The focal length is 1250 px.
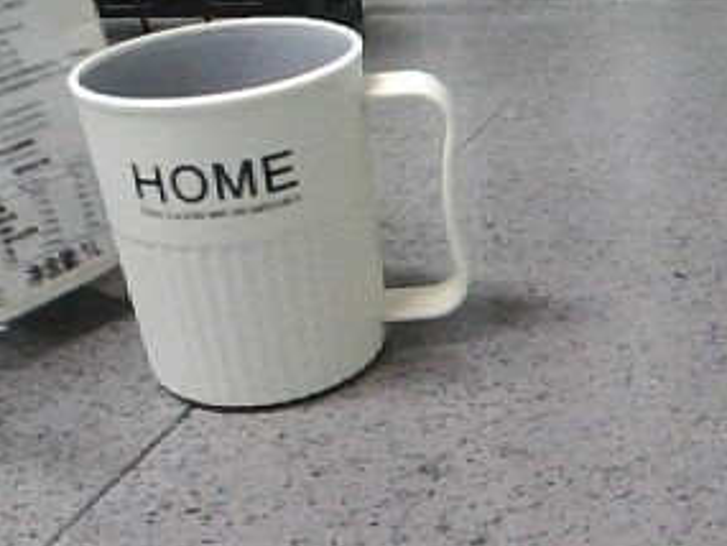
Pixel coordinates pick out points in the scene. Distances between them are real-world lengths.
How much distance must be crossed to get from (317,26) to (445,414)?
12.1 centimetres

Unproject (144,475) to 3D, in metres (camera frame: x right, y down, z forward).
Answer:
(-0.061, 0.056, 0.350)

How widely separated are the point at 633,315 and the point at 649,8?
1.223 ft

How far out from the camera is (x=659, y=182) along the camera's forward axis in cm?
49.6

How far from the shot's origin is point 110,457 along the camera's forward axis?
1.183ft

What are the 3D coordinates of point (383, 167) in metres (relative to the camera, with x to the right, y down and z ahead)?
(0.009, -0.045, 0.547)

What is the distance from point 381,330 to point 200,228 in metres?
0.075

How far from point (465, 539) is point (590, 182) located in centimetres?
23.3

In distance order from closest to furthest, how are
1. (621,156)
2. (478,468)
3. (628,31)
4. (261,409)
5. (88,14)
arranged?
(478,468), (261,409), (88,14), (621,156), (628,31)

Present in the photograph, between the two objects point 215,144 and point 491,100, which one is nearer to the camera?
point 215,144

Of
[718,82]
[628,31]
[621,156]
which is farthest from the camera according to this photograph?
[628,31]

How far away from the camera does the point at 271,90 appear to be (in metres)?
0.330

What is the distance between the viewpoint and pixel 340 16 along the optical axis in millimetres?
739

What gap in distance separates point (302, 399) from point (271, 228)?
58mm

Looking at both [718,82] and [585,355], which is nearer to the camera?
[585,355]

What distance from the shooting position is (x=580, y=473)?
0.324m

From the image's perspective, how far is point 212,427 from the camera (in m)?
0.368

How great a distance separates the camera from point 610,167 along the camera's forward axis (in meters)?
0.516

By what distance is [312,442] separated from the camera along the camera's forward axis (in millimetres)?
355

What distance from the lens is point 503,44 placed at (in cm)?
69.4

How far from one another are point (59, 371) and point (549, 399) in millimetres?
160

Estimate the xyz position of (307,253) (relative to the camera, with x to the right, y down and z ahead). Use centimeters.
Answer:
(-1.6, -0.5, 35.5)
